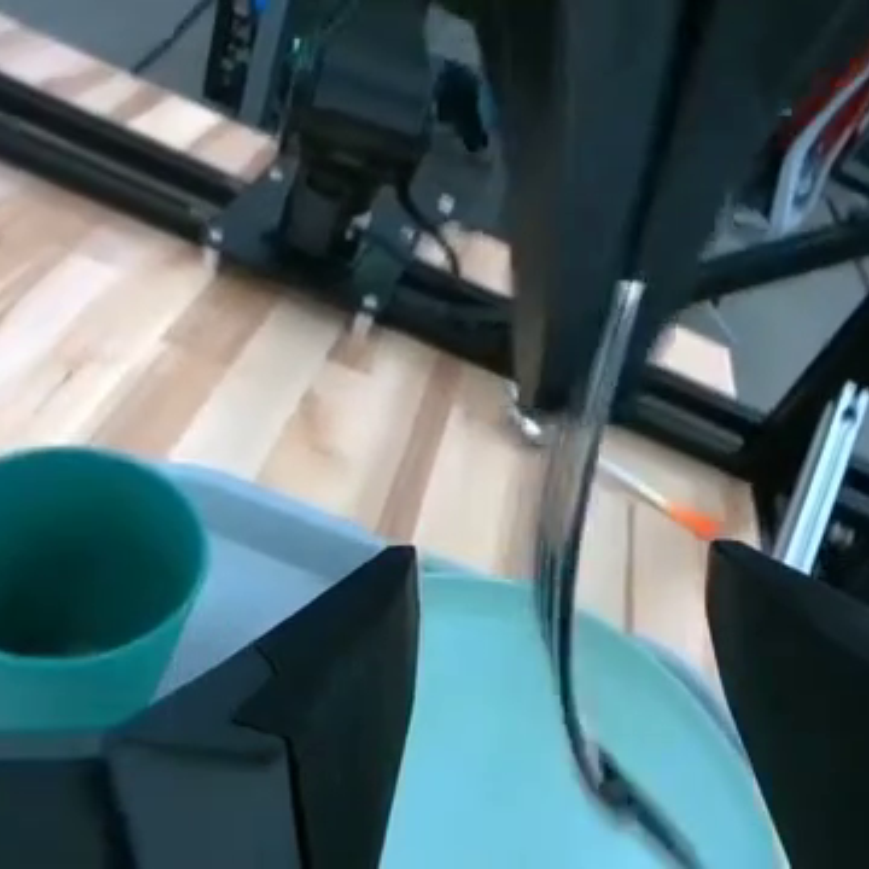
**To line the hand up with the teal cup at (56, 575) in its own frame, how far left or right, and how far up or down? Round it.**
left: 7in, then down: 3in

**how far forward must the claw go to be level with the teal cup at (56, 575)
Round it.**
around 6in

